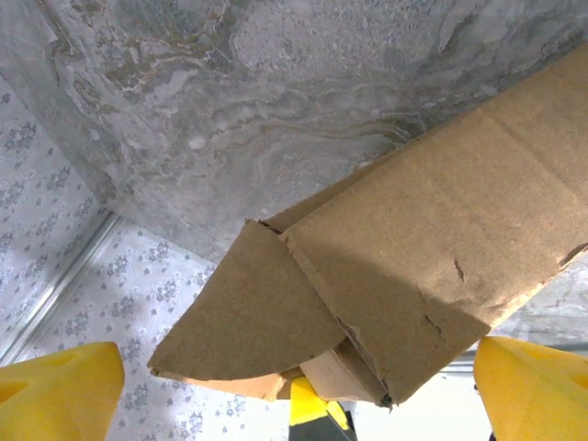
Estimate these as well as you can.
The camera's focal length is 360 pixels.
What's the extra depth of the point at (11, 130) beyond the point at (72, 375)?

37.8 cm

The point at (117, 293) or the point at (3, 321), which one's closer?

The point at (3, 321)

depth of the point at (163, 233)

73.8 cm

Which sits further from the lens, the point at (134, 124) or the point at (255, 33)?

The point at (134, 124)

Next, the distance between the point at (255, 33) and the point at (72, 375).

20.0 cm

